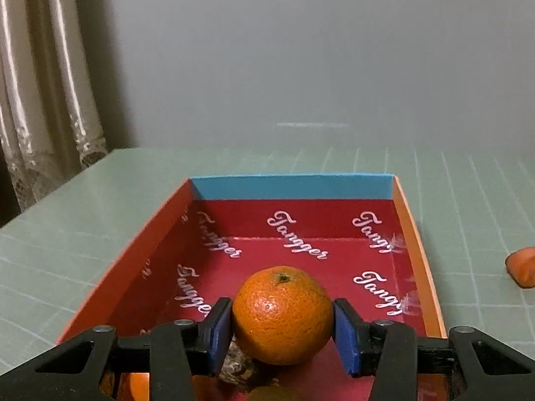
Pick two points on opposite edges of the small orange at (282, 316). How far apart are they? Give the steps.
Actual span ≈ 3.8 cm
Edges: (275, 266), (290, 364)
Span in pixels = √((290 - 275)² + (364 - 266)²) = 99 px
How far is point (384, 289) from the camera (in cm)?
24.4
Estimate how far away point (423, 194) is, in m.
0.36
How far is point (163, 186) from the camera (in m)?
0.44
